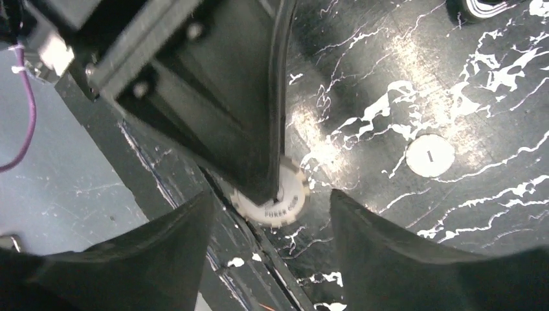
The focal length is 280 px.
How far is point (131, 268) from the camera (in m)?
0.06
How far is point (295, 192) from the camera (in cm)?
13.8
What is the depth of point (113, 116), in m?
0.36
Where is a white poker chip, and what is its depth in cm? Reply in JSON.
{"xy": [281, 210], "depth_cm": 14.3}
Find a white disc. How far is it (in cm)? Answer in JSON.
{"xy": [429, 152], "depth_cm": 25.4}
